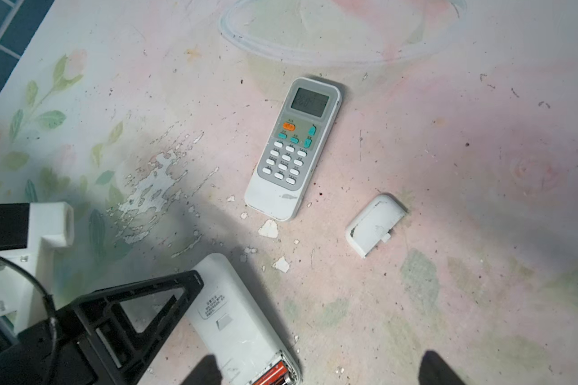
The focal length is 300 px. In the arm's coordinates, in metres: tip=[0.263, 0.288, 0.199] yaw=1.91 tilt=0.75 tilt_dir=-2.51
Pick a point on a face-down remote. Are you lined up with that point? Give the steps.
Face-down remote: pixel (234, 319)
Going straight down, the gripper lands at: (368, 310)
Gap right in the picture ≈ -0.119 m
Gap up in the picture ≈ -0.008 m
Picture right, in the arm's axes = (cos(yaw), sin(yaw)) = (cos(1.91), sin(1.91)) = (-0.333, 0.943)
Picture up, in the arm's axes = (-sin(yaw), cos(yaw)) = (-0.943, -0.333)
Move = gap right × picture right + gap up × picture up = -0.119 × (-0.333, 0.943) + (-0.008) × (-0.943, -0.333) = (0.047, -0.110) m
Goal = tip + move = (0.263, 0.288) + (0.047, -0.110) = (0.310, 0.178) m
Distance to move = √(0.047² + (-0.110)²) = 0.120 m
Lined up (within 0.02 m)? 0.120 ≥ 0.02, so no
